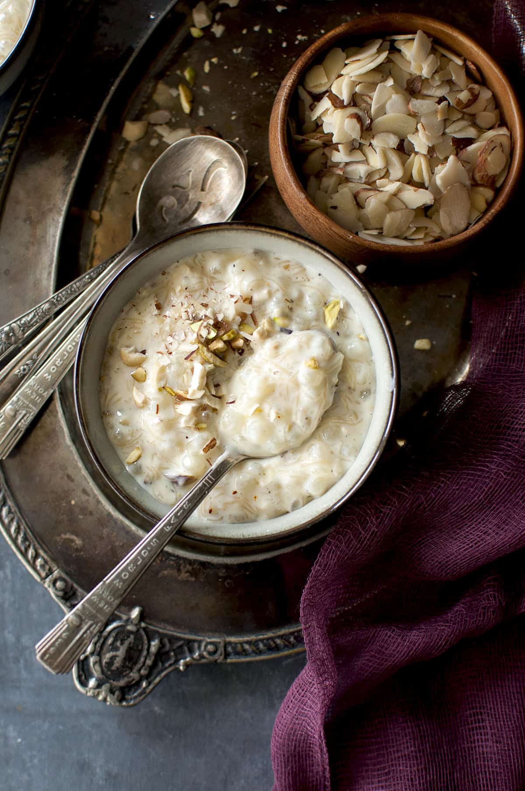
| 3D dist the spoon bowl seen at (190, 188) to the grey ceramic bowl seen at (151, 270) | 5 centimetres. |
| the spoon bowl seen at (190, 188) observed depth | 39 centimetres. |
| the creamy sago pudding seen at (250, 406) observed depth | 35 centimetres. |
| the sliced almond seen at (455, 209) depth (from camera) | 37 centimetres. |
